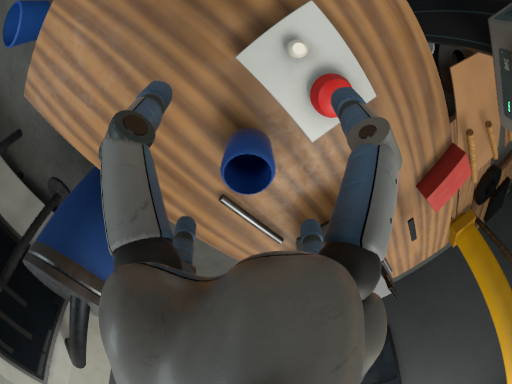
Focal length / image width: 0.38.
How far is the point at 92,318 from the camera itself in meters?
2.595

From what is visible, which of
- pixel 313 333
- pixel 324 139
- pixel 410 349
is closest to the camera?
pixel 313 333

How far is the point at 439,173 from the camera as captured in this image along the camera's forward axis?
0.364 meters

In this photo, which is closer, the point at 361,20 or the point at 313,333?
the point at 313,333

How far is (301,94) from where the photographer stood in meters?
0.257

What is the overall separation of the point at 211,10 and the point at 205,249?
6.443ft

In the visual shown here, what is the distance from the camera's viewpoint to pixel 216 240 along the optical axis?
0.553 m

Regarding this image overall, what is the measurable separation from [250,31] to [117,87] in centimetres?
26.7

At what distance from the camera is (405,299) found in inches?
99.66

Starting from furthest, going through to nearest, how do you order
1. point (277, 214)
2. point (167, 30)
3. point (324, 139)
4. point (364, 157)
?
point (277, 214) → point (324, 139) → point (167, 30) → point (364, 157)

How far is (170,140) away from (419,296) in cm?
426.4

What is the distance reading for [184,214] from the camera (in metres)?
0.485

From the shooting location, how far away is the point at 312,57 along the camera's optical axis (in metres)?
0.221

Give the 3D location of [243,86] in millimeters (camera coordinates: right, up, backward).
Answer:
(-21, 178, -298)

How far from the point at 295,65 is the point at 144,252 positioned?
0.279 metres

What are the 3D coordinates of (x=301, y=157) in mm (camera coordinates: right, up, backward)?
(92, 70, -386)

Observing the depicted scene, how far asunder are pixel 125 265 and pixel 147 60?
1.192ft

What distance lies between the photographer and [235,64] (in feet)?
0.895

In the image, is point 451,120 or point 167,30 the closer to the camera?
point 167,30

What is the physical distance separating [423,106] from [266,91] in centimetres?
35.5

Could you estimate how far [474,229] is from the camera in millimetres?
1225

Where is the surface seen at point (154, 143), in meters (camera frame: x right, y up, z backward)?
(-0.208, 0.100, -0.358)

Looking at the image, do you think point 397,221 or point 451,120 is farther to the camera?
point 451,120
